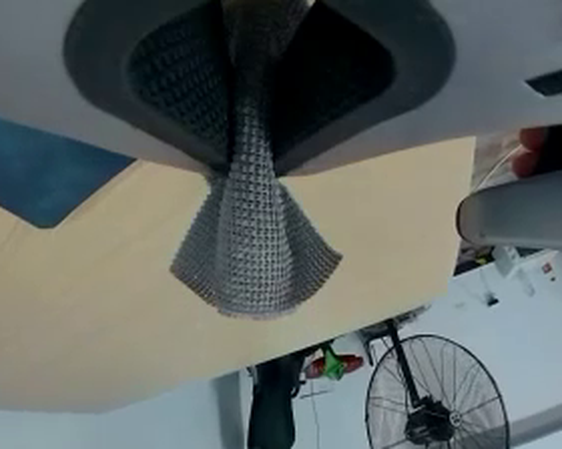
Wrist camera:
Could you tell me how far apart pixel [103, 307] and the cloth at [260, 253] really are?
about 0.252 metres
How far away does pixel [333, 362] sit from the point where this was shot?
about 1.349 metres
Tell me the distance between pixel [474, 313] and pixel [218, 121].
about 2.699 metres
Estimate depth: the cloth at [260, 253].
about 0.102 metres
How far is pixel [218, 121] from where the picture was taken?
about 0.093 metres
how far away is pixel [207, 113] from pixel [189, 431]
about 1.407 metres
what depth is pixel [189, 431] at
about 1.078 metres
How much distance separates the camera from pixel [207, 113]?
about 0.088 metres
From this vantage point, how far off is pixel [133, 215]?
about 0.196 metres
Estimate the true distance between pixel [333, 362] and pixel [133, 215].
about 1.376 metres
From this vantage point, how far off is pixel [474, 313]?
about 2.175 metres
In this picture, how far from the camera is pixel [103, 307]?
about 0.272 metres
